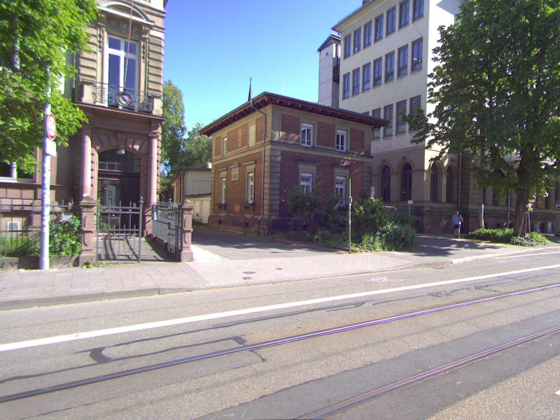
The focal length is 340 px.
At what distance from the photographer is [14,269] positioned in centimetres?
789

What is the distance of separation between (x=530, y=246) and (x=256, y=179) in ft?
50.9

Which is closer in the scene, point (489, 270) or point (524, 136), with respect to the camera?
point (489, 270)

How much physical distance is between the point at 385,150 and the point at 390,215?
1420 cm

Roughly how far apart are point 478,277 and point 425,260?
3.34 m

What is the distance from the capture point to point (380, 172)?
97.5 feet

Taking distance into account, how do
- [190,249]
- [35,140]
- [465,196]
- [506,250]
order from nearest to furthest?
1. [35,140]
2. [190,249]
3. [506,250]
4. [465,196]

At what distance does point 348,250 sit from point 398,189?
1687 centimetres

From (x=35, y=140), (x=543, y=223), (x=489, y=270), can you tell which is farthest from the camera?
(x=543, y=223)

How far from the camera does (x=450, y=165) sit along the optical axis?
27875 mm

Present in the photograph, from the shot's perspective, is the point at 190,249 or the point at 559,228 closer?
the point at 190,249

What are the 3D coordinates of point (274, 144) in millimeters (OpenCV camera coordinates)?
(-306, -3480, 19024)

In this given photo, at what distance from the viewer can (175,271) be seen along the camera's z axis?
339 inches

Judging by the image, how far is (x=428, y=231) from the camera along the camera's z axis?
2459cm

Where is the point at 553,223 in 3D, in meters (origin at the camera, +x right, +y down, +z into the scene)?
(25.03, 1.18, 30.53)

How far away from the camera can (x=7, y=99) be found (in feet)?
26.5

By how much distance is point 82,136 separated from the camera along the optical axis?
44.7ft

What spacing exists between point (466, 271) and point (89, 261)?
10.1 metres

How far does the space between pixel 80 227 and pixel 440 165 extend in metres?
25.6

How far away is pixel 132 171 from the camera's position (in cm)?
1495

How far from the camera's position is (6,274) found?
755cm

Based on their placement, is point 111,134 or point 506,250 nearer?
point 111,134

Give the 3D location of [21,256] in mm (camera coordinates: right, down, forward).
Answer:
(-5896, 1029, 8116)
